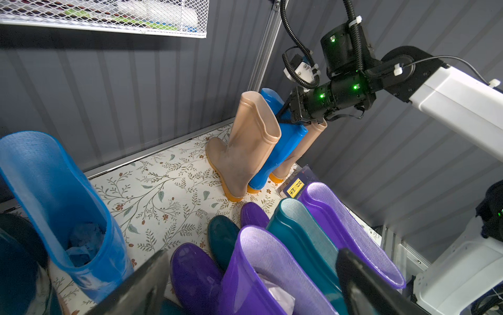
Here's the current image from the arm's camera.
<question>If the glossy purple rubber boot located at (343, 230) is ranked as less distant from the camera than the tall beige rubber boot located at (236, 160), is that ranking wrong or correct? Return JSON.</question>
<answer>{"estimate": "correct"}</answer>
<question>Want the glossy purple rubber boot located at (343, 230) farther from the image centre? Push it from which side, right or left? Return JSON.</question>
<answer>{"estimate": "left"}</answer>
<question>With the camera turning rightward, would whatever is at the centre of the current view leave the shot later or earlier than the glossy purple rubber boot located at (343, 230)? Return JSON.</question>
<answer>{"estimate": "earlier"}</answer>
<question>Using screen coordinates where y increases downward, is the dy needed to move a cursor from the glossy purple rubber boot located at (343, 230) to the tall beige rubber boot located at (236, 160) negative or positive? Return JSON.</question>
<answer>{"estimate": "negative"}</answer>
